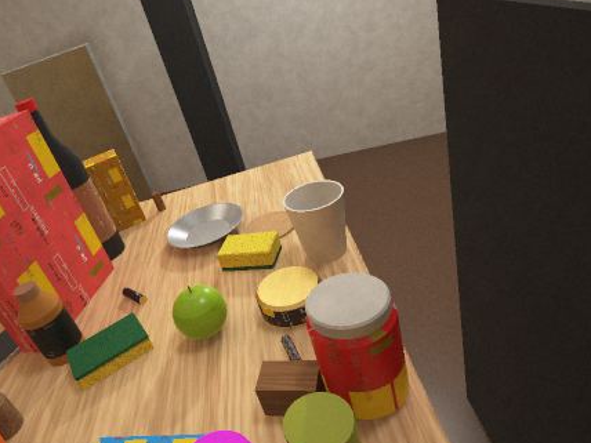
Prompt: what depth is the box at pixel [8, 218] at
Answer in cm.
Response: Somewhere near 58.2 centimeters.

Prompt: what depth is the point at [142, 188] at
Answer in cm.
Response: Somewhere near 209.2 centimeters.

Prompt: what depth is the point at [341, 422] at
Answer in cm.
Response: Somewhere near 34.6 centimeters.

Prompt: what depth is the point at [28, 275] at
Answer in cm.
Response: Somewhere near 60.0 centimeters.

Prompt: what depth is the point at [138, 180] at
Answer in cm.
Response: Somewhere near 207.0 centimeters.

Prompt: what depth is the point at [33, 257] at
Answer in cm.
Response: Somewhere near 61.4 centimeters.

